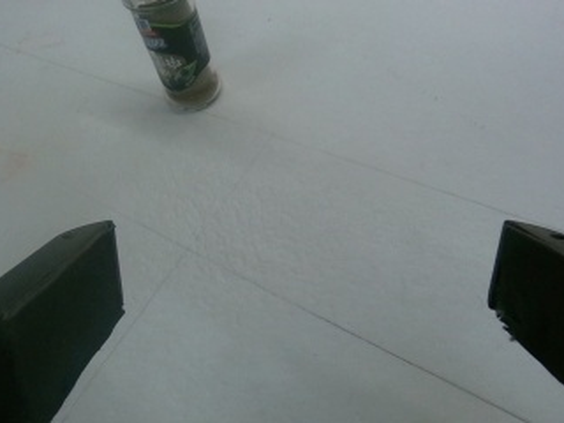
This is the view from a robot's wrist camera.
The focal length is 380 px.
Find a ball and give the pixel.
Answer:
Ball not found
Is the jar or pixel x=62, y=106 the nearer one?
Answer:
jar
